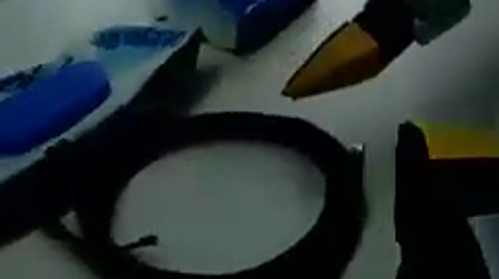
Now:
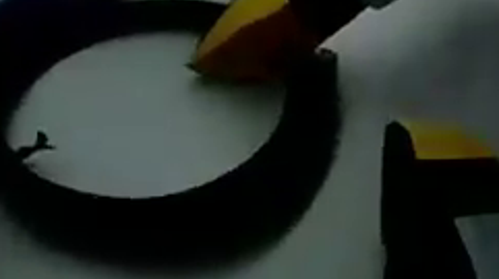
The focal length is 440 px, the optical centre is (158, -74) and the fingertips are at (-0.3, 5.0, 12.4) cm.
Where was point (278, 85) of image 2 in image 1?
[321, 179]
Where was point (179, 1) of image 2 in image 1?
[233, 113]
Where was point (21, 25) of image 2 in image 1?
[112, 145]
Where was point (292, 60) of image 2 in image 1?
[333, 161]
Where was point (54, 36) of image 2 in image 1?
[138, 150]
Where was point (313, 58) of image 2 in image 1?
[347, 155]
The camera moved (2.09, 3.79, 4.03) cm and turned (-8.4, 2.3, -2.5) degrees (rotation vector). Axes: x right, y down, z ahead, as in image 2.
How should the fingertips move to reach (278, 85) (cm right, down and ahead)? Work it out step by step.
Match in image 1: (321, 179)
Lens distortion: too large to triangulate
Estimated depth: about 15.5 cm
Right of the camera: about 4.6 cm
Down from the camera: about 6.1 cm
Offset = (right, down, depth) - fingertips = (4.6, 6.1, 15.5) - (-0.3, 5.0, 12.4) = (4.9, 1.1, 3.1) cm
Would closing now pinch that exact spot? no
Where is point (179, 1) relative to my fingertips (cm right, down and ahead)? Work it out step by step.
Match in image 1: (233, 113)
Lens distortion: too large to triangulate
Estimated depth: about 19.7 cm
Right of the camera = (x - centre x) * depth / focal length = (179 - 158) * 19.7 / 440 = 0.9 cm
Down from the camera = (y - centre y) * depth / focal length = (1 - (-74)) * 19.7 / 440 = 3.4 cm
Offset = (right, down, depth) - fingertips = (0.9, 3.4, 19.7) - (-0.3, 5.0, 12.4) = (1.2, -1.6, 7.3) cm
Would closing now pinch that exact spot? no
